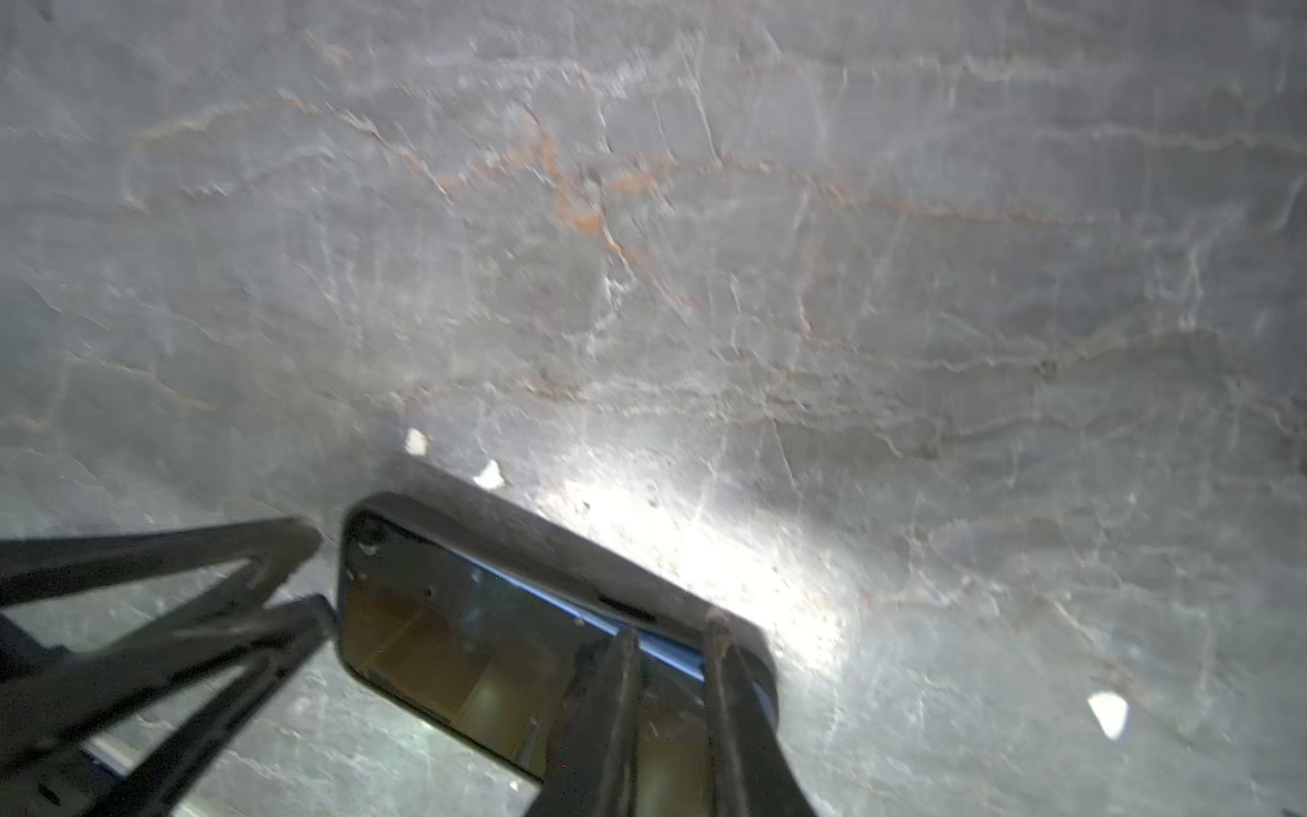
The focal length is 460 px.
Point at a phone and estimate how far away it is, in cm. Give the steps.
Position in the image: (478, 631)
Endpoints: (494, 758), (575, 536)
Apparent size = sqrt((575 - 494)^2 + (758 - 536)^2) = 236 px
Real size: about 8.1 cm
Distance from the camera = focal length * real size / apparent size = 460 * 8.1 / 236 = 15.8 cm
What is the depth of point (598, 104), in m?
0.132
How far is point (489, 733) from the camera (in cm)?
16.1
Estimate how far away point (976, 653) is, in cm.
13.1
